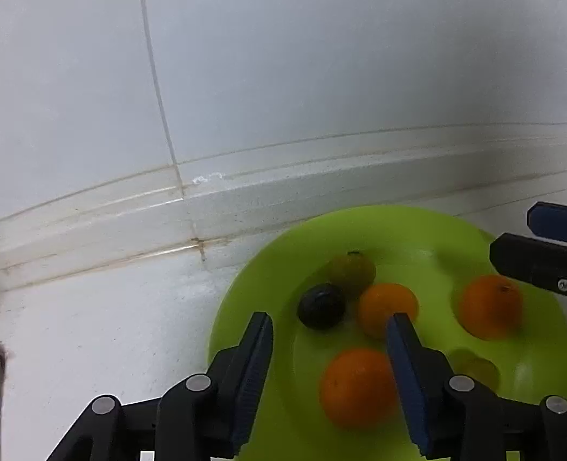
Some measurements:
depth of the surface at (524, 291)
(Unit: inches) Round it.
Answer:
7 in
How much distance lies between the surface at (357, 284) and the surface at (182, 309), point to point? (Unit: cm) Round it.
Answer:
11 cm
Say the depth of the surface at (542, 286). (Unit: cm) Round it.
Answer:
9 cm
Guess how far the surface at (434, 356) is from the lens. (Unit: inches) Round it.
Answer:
3 in
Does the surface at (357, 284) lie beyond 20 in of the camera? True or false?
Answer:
False
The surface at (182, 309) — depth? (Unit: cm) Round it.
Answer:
21 cm
